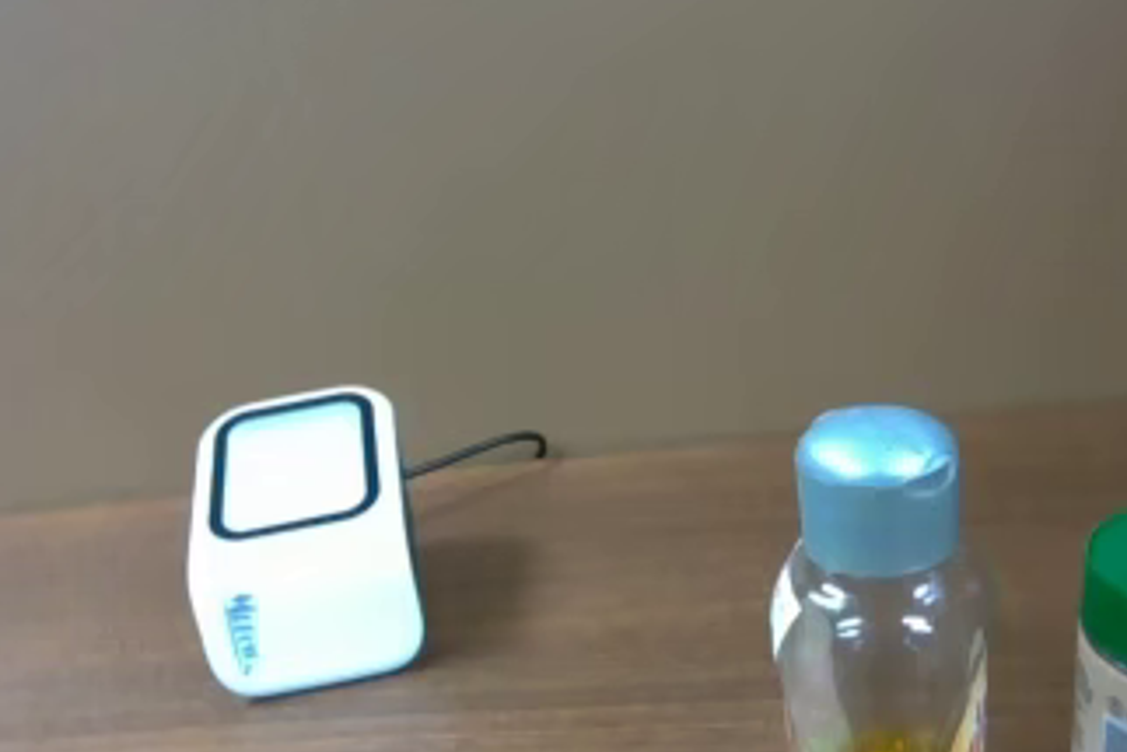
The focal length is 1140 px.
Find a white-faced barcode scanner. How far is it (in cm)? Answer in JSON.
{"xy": [302, 557], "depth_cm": 44.7}
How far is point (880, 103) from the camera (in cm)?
54.0
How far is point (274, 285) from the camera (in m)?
0.613
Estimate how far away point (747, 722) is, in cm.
40.7
